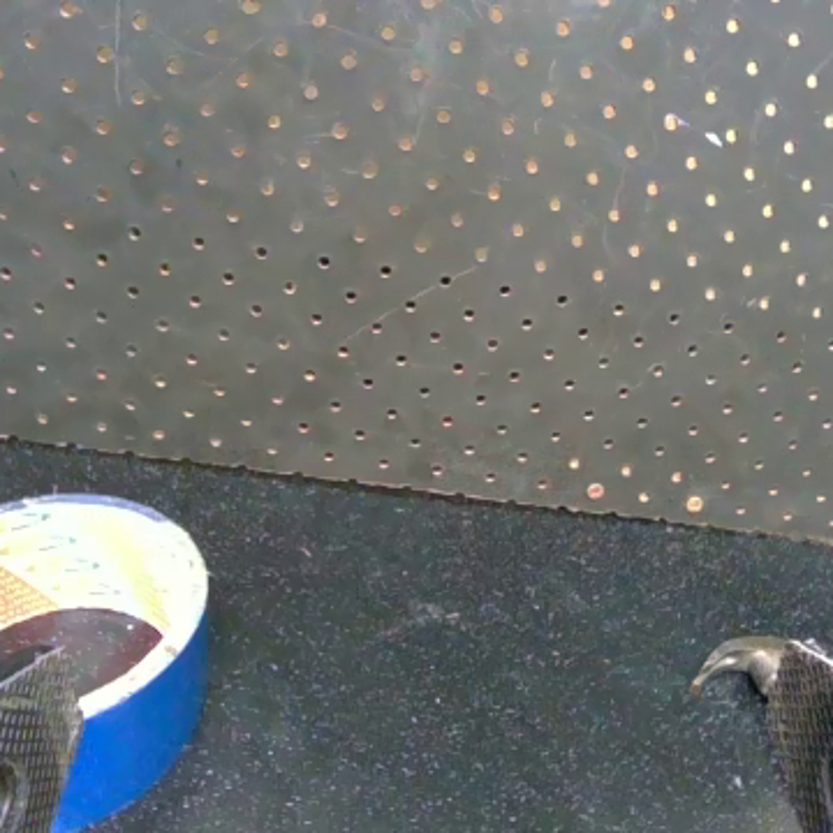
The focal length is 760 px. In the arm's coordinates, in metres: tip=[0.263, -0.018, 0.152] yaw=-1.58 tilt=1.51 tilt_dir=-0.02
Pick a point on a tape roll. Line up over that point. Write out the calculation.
Tape roll: pixel (68, 570)
Spot straight below the gripper: below the image
Gap right in the image ≈ -0.104 m
Gap up in the image ≈ 0.119 m
Image right, in the arm's axes = (cos(yaw), sin(yaw)) = (cos(-1.58), sin(-1.58)) = (-0.009, -1.000)
Image up, in the arm's axes = (-sin(yaw), cos(yaw)) = (1.000, -0.009)
Move = gap right × image right + gap up × image up = -0.104 × (-0.009, -1.000) + 0.119 × (1.000, -0.009) = (0.120, 0.103) m
New position = tip + move = (0.263, -0.018) + (0.120, 0.103) = (0.383, 0.085) m
Length of the move = √(0.120² + 0.103²) = 0.158 m
Lined up before moving (within 0.02 m)? 0.158 ≥ 0.02, so no
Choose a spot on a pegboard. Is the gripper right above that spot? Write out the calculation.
Pegboard: pixel (704, 262)
Spot straight below the gripper: below the image
Gap right in the image ≈ 0.119 m
Gap up in the image ≈ 0.247 m
Image right, in the arm's axes = (cos(yaw), sin(yaw)) = (cos(-1.58), sin(-1.58)) = (-0.009, -1.000)
Image up, in the arm's axes = (-sin(yaw), cos(yaw)) = (1.000, -0.009)
Move = gap right × image right + gap up × image up = 0.119 × (-0.009, -1.000) + 0.247 × (1.000, -0.009) = (0.246, -0.121) m
New position = tip + move = (0.263, -0.018) + (0.246, -0.121) = (0.509, -0.139) m
Length of the move = √(0.246² + (-0.121)²) = 0.274 m
Lined up (within 0.02 m)? 0.274 ≥ 0.02, so no
